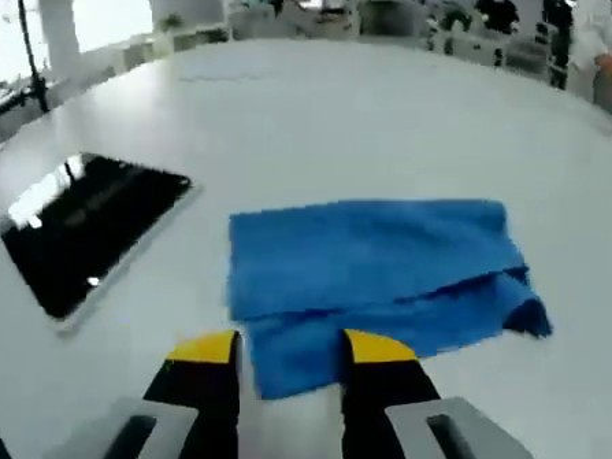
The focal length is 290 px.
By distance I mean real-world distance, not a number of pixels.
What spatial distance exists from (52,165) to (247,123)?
29.2 cm

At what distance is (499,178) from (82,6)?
5588mm

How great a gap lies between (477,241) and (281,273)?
122 mm

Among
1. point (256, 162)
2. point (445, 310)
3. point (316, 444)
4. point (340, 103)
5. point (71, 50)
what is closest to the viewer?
point (316, 444)

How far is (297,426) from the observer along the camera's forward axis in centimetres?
10.1

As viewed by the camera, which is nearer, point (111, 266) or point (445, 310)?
point (445, 310)

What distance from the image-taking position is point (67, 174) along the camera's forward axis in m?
0.25

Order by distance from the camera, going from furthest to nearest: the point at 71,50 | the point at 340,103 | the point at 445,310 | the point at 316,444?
the point at 71,50, the point at 340,103, the point at 445,310, the point at 316,444

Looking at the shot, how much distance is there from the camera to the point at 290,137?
28.7 centimetres

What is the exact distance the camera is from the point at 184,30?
3.09 metres

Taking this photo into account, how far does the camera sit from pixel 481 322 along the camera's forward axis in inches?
5.06

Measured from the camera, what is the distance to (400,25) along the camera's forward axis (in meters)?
1.47

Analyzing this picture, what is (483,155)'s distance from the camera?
10.13 inches

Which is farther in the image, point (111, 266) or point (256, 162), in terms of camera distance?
point (256, 162)

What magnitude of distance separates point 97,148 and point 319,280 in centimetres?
35.0

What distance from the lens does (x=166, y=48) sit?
3090 mm

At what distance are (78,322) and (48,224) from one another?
130 millimetres

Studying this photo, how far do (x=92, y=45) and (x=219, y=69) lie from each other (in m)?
4.84

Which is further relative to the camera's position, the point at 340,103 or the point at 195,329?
the point at 340,103

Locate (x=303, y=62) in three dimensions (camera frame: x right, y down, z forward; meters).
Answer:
(0.000, -0.382, 0.587)

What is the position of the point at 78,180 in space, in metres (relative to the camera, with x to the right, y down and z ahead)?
(-0.244, -0.048, 0.238)

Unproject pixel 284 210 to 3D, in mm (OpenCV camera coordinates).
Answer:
(-14, -12, 187)

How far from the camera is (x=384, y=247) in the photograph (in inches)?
6.56
